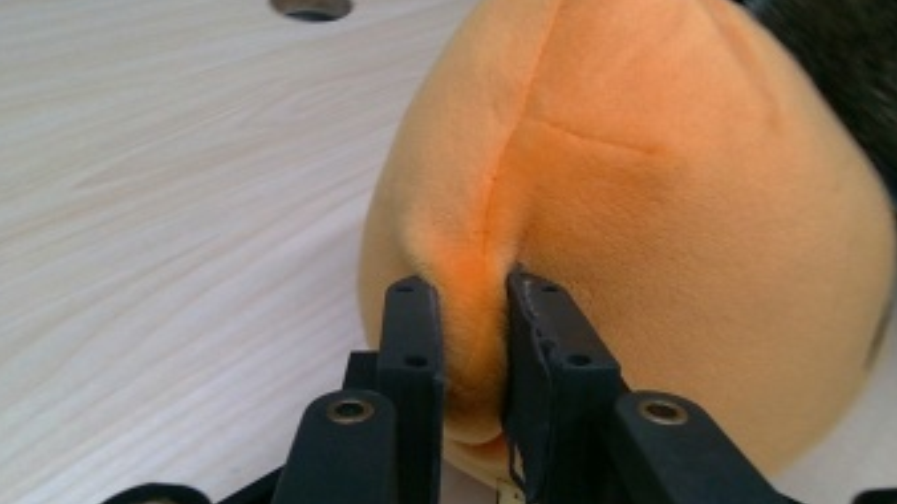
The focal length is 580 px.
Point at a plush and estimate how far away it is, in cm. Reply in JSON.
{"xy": [627, 155], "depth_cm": 11.3}
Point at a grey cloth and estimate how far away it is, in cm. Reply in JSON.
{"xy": [879, 35], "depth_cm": 21.9}
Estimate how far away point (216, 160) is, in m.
0.25
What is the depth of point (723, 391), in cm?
11.3
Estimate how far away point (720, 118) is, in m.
0.12
